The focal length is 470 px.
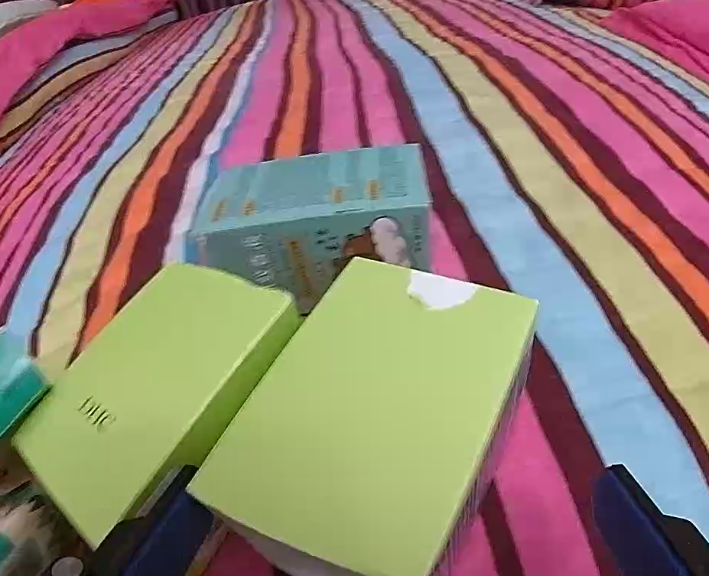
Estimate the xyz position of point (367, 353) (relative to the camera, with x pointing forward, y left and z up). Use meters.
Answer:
(0.110, -0.003, -0.015)

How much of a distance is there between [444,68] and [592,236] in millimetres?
260

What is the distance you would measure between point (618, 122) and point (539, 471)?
0.914 ft

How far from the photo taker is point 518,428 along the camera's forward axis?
0.457ft

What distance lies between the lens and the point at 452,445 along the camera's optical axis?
9.0 cm

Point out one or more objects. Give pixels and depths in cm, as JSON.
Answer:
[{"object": "open green box", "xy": [368, 424], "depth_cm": 9.6}, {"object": "teal picture box", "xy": [314, 217], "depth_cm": 15.7}, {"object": "DHC box", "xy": [154, 393], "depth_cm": 11.4}]

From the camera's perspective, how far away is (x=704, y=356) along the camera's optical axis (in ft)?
0.471

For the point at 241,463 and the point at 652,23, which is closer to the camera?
the point at 241,463

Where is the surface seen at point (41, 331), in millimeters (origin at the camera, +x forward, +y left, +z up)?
(216, 173, -18)

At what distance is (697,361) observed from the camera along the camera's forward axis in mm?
143

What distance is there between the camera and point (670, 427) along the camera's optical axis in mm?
127

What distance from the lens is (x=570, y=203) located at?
8.72 inches

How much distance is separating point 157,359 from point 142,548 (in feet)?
0.194

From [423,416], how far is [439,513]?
0.022 m

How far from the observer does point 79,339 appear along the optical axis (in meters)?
0.205

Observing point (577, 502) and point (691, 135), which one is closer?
point (577, 502)

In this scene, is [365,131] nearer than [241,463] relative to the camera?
No

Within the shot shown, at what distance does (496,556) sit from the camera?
0.366 ft
